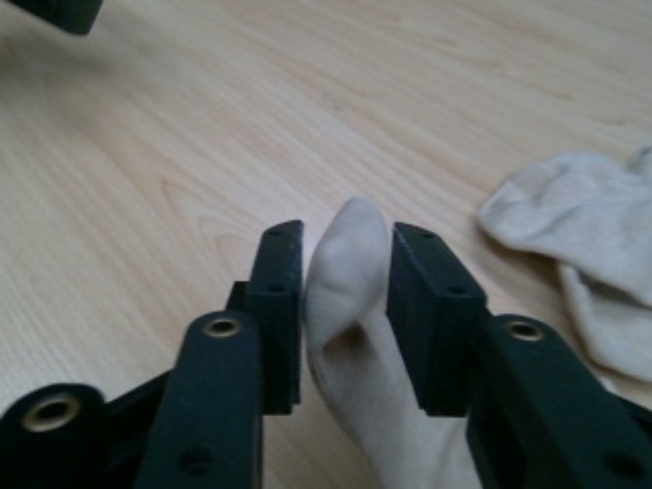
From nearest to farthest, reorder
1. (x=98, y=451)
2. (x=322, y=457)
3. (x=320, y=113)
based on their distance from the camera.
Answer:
(x=98, y=451) → (x=322, y=457) → (x=320, y=113)

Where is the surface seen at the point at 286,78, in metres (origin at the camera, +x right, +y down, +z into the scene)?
(-0.025, -0.102, 0.271)

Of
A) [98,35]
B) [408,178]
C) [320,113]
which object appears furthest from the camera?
[98,35]

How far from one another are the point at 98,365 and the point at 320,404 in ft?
0.262

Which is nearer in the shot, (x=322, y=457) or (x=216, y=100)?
(x=322, y=457)

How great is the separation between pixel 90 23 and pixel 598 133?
28.0 centimetres

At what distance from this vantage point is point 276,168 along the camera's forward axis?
0.728 ft

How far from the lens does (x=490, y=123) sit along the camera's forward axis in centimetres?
25.5

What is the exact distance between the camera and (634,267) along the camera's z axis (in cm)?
17.0

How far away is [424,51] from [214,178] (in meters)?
0.176

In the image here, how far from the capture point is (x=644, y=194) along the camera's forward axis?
0.623 feet

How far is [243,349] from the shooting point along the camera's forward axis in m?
0.066

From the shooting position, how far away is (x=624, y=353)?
160 millimetres

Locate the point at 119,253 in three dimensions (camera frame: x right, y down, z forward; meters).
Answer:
(-0.087, 0.004, 0.183)

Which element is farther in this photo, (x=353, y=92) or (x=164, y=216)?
(x=353, y=92)

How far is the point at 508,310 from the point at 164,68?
23.9 cm

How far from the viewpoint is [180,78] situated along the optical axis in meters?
0.266

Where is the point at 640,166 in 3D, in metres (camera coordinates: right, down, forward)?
(0.138, -0.035, 0.199)

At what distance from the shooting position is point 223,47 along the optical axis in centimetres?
28.9

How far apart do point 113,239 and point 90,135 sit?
77 millimetres

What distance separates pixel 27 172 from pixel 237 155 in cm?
10.3

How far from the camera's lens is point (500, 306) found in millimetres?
180

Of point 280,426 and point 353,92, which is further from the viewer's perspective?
point 353,92
